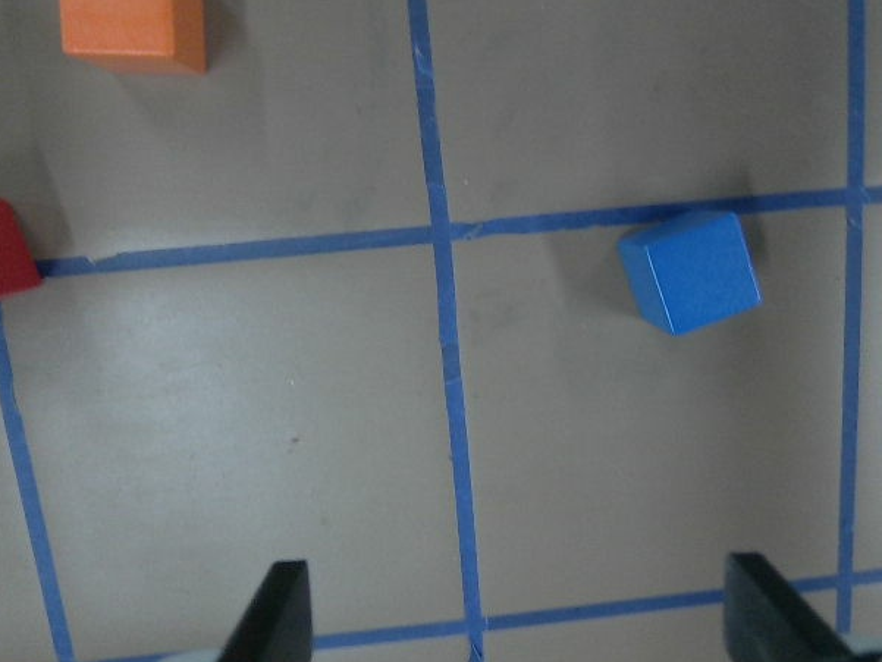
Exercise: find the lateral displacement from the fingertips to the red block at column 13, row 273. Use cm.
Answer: 24 cm left.
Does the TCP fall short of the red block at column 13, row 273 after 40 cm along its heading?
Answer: No.
